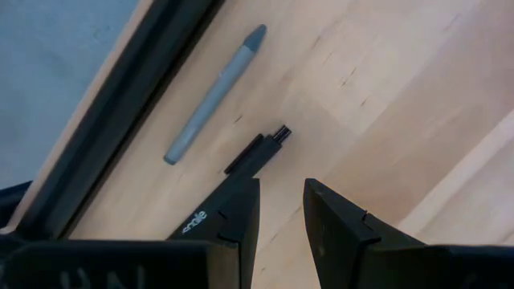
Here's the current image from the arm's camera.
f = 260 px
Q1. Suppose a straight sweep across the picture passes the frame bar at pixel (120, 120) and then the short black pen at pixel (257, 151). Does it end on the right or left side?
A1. Right.

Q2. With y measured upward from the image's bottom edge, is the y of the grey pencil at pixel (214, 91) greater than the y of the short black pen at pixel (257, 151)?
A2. Yes.

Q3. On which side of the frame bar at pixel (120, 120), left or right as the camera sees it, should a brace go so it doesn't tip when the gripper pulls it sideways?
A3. Right.

